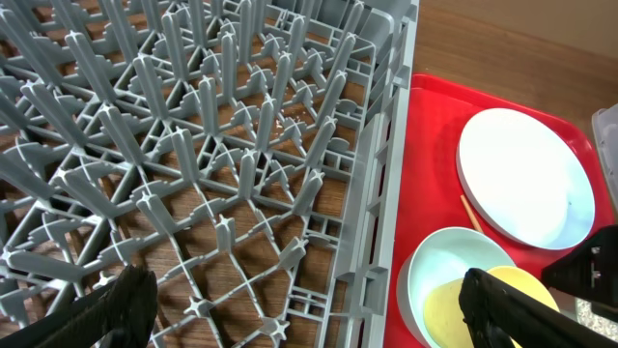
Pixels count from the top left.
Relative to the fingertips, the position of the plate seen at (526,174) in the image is higher.
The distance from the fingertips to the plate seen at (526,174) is 41.1 centimetres.
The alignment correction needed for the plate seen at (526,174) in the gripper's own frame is 27.7 centimetres to the right and 10.2 centimetres down.
